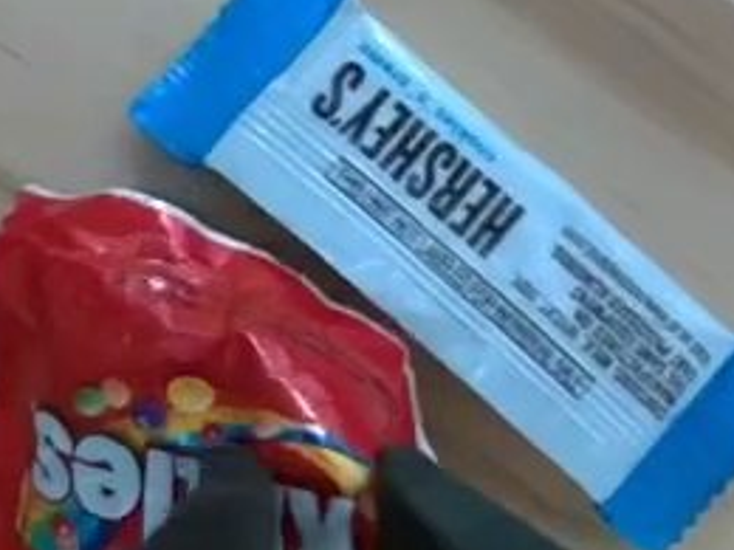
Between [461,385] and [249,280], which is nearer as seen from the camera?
[249,280]

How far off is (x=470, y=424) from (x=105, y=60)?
0.073 m

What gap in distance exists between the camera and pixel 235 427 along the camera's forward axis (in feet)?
0.339

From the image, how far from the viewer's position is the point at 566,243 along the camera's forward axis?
12.6 centimetres

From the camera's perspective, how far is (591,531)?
0.455 ft

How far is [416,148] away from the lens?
12.3 centimetres

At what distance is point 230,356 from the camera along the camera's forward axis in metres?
0.105

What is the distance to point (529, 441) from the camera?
13.6 centimetres

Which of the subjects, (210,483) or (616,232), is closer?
(210,483)

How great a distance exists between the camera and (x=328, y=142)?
0.122 meters

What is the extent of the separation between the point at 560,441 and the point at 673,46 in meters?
0.058

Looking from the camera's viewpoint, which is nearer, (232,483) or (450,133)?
(232,483)

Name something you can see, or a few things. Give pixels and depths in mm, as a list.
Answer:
- red packet (159, 472): 105 mm
- blue-and-white bar (470, 235): 124 mm

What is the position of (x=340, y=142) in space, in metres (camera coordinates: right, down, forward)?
(-0.004, -0.017, 0.122)

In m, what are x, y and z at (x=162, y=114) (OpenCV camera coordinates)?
(-0.028, -0.021, 0.122)

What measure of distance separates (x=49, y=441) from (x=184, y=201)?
3.9 centimetres

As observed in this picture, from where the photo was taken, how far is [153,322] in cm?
10.5

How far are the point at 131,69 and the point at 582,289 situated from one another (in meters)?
0.068
